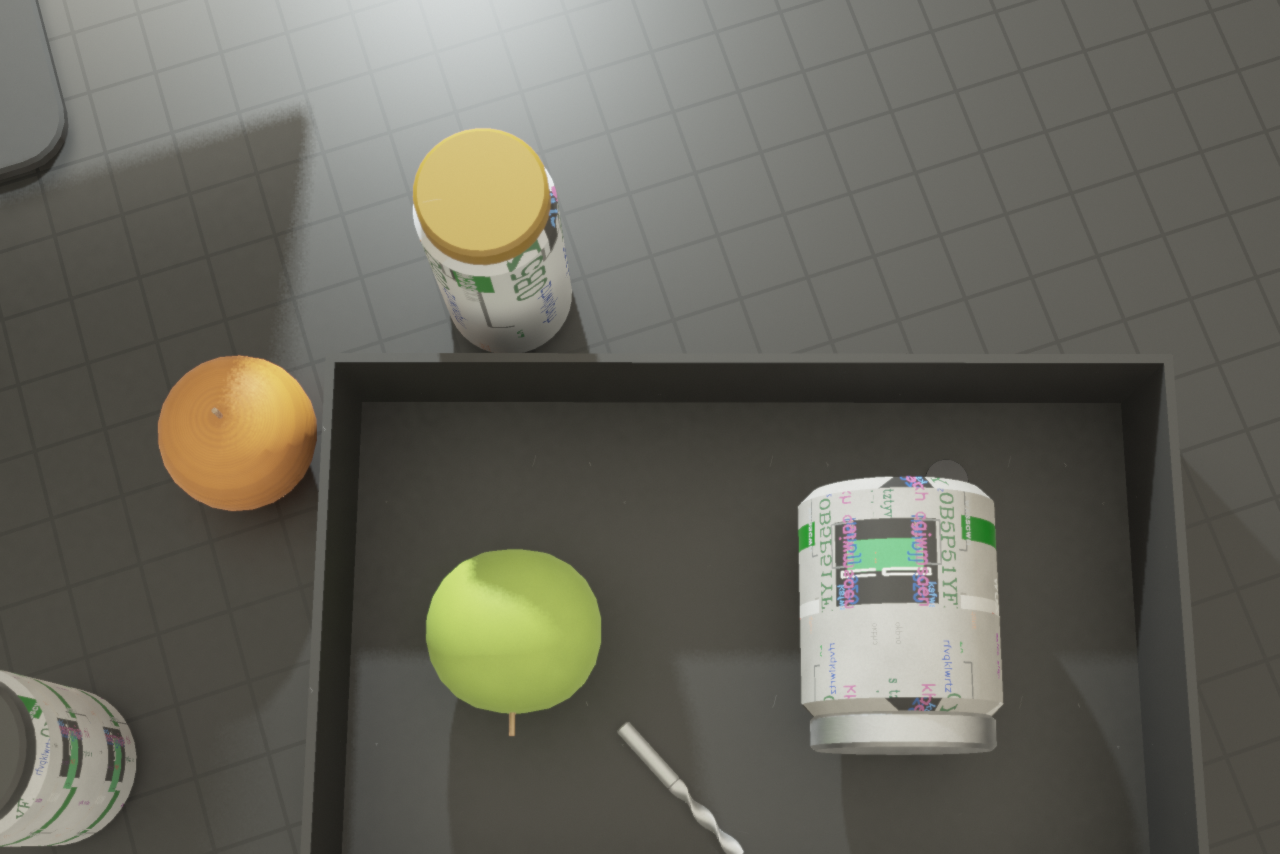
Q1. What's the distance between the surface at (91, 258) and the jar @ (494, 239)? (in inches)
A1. approx. 10.5 inches

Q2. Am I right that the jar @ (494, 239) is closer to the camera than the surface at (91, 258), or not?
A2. yes

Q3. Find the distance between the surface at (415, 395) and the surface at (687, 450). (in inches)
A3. approx. 5.3 inches

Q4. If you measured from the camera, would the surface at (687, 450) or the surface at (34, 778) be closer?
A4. the surface at (34, 778)

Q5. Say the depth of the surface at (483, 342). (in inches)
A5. approx. 31.9 inches

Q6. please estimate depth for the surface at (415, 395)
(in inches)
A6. approx. 31.9 inches

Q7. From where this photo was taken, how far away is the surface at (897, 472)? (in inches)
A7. approx. 31.9 inches

